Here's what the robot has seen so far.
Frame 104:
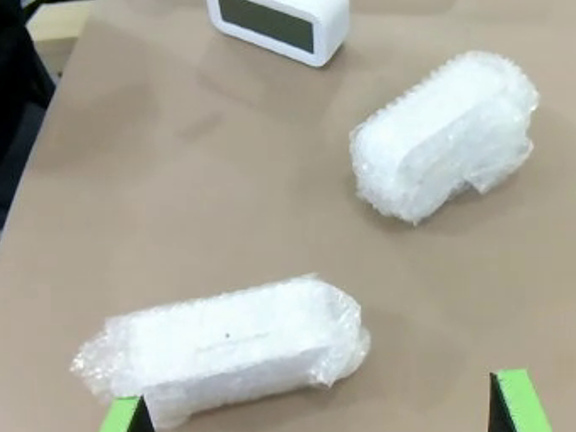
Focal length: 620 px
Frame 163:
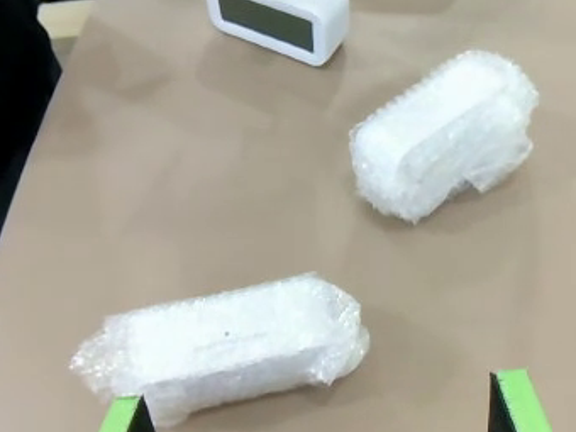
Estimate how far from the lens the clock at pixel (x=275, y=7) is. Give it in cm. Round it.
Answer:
54 centimetres
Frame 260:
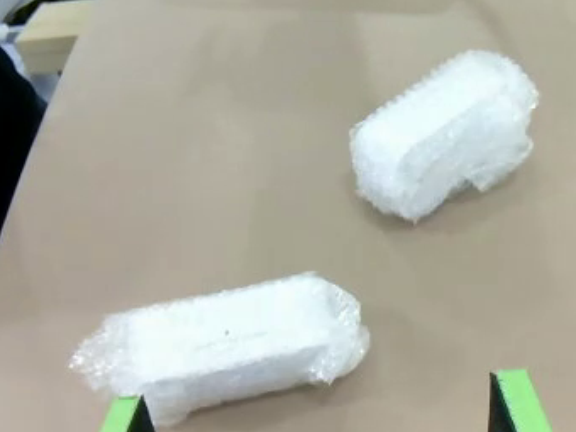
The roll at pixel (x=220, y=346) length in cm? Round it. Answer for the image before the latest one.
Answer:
17 centimetres
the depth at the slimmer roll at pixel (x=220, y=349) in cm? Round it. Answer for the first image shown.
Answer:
37 centimetres
